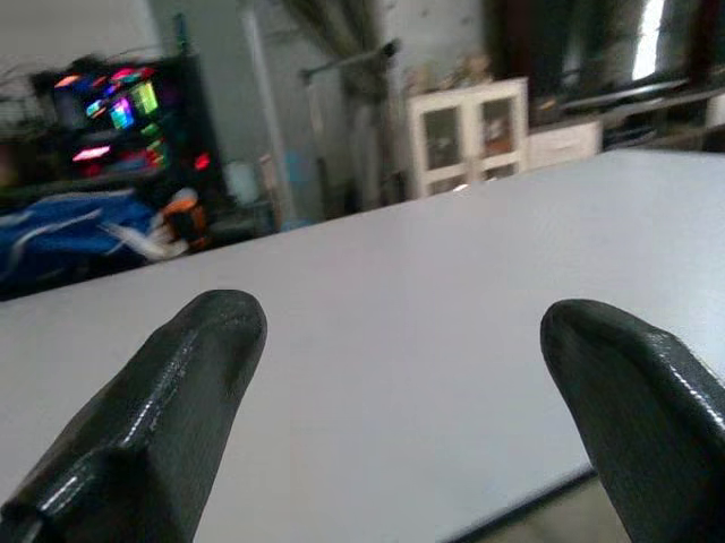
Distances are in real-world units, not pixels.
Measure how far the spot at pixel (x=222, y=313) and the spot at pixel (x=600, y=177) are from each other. 95.9 cm.
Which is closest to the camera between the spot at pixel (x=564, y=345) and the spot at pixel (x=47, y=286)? The spot at pixel (x=564, y=345).
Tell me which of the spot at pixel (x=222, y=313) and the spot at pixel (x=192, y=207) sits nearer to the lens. The spot at pixel (x=222, y=313).
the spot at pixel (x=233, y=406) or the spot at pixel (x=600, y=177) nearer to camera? The spot at pixel (x=233, y=406).
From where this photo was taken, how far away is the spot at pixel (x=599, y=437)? 8.4 cm.
